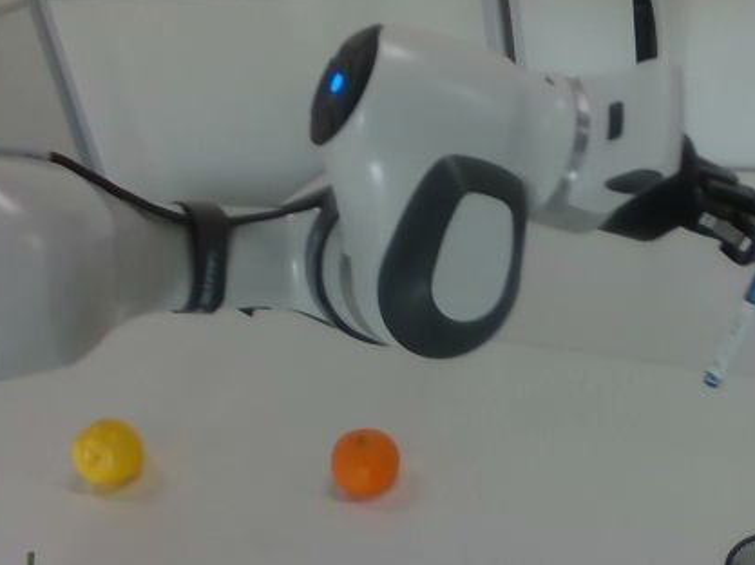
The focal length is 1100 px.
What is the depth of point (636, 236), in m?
0.703
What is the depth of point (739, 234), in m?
0.691
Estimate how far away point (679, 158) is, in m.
0.676
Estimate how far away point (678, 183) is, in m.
0.676
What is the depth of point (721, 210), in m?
0.693
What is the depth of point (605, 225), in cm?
68.6
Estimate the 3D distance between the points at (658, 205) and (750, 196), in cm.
8.5
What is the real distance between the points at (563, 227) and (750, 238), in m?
0.118
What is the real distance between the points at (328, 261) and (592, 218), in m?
0.160
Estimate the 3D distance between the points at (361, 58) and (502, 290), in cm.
14.3
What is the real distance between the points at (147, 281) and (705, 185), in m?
0.352
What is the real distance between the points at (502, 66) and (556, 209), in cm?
8.9
